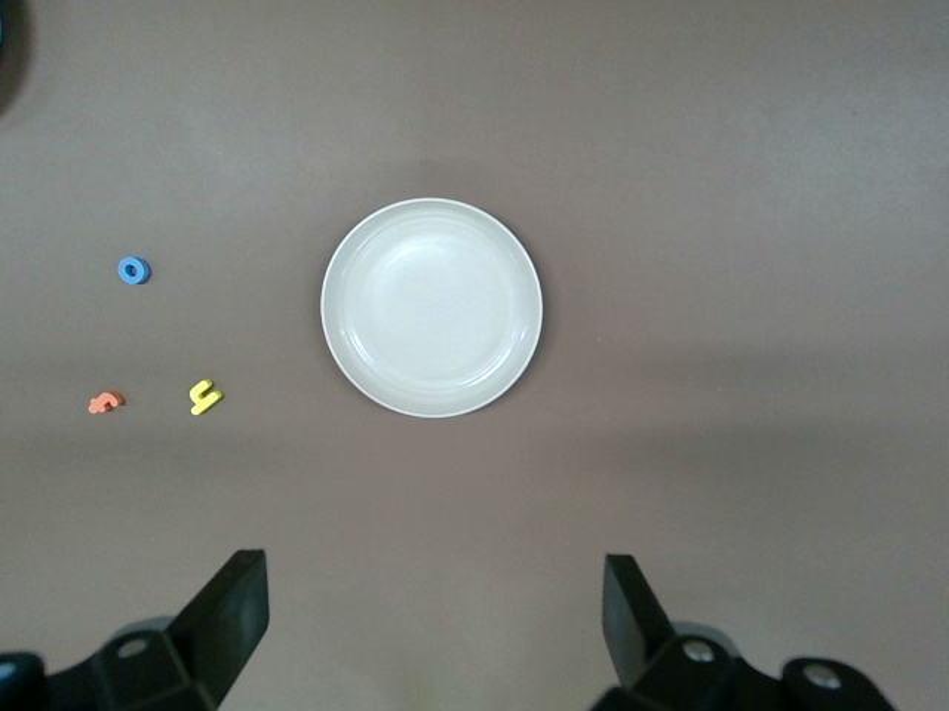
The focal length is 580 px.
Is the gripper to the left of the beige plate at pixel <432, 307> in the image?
no
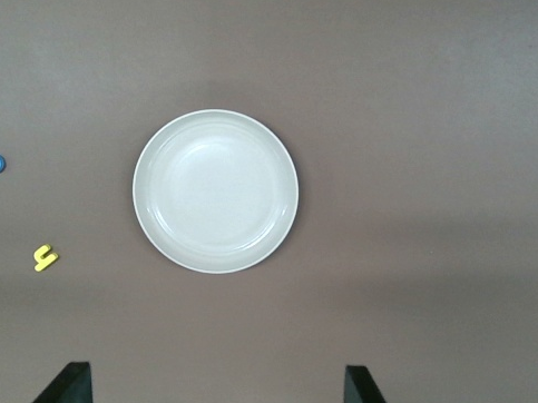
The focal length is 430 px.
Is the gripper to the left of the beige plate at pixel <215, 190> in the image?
no
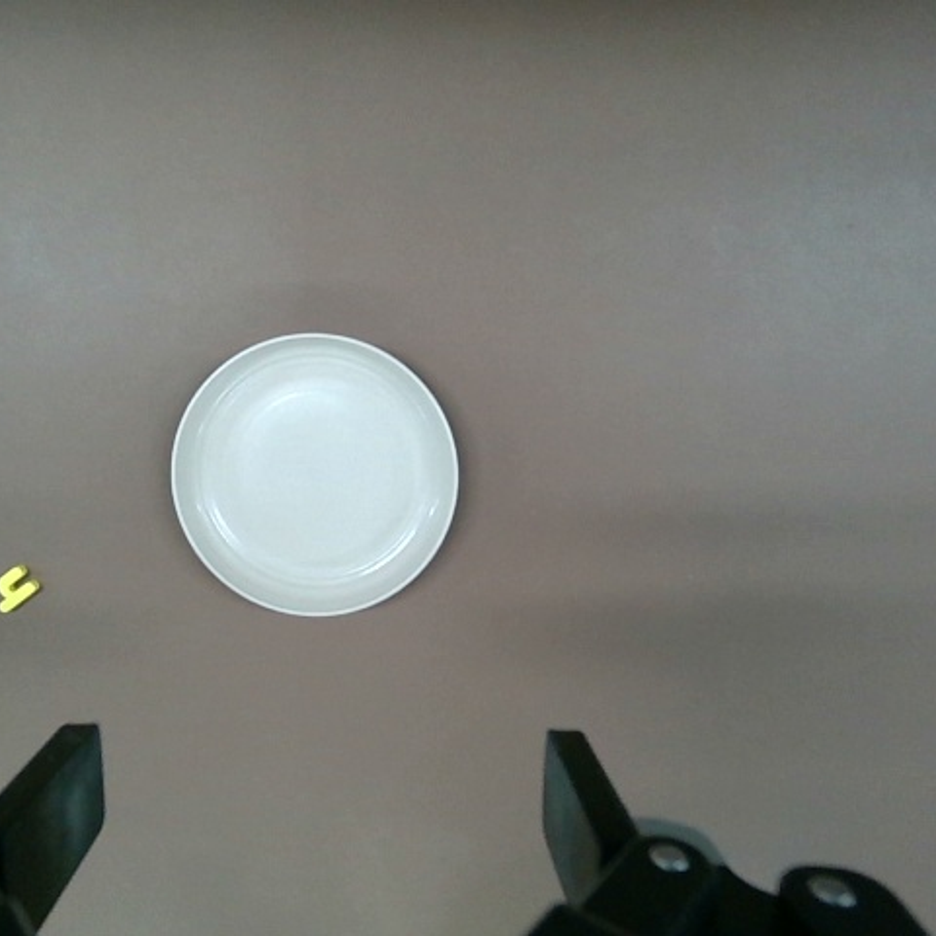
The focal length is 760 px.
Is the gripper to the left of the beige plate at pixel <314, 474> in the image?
no
